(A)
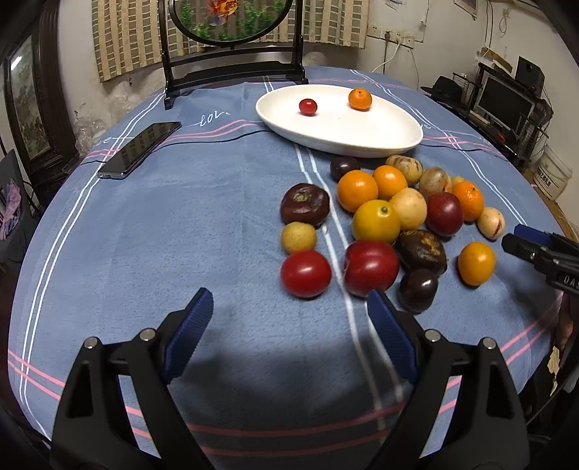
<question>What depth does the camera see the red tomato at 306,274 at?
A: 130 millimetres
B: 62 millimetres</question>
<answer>A</answer>
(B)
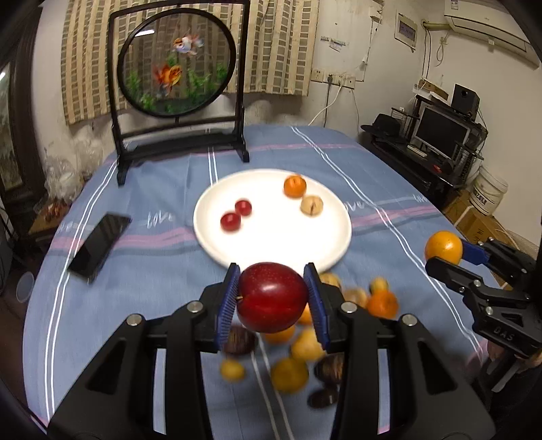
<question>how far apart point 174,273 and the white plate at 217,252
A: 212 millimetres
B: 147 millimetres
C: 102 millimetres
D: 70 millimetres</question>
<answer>D</answer>
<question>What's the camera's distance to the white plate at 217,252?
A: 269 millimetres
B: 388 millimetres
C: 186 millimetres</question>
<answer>A</answer>
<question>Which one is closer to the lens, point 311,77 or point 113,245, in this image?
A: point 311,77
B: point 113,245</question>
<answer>B</answer>
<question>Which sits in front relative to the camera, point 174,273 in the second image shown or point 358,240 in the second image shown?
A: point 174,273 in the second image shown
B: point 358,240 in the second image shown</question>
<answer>A</answer>
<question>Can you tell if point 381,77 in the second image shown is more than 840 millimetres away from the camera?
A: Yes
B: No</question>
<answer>A</answer>
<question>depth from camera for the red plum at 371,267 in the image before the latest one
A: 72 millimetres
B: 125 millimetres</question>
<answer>B</answer>
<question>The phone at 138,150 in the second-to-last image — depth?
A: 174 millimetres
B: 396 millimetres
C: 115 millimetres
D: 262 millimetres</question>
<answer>D</answer>
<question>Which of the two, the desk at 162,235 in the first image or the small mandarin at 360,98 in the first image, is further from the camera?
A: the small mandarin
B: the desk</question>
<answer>A</answer>
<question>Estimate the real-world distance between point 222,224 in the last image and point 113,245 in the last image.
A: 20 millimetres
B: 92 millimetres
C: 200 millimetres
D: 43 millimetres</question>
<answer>C</answer>
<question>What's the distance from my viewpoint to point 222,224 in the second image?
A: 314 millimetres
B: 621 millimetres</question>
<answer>A</answer>
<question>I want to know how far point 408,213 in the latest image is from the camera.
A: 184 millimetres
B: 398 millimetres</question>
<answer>B</answer>
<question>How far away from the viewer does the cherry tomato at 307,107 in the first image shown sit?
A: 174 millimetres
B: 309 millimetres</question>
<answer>B</answer>
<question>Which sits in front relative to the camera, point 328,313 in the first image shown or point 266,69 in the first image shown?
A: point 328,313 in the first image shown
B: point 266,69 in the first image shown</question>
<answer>A</answer>
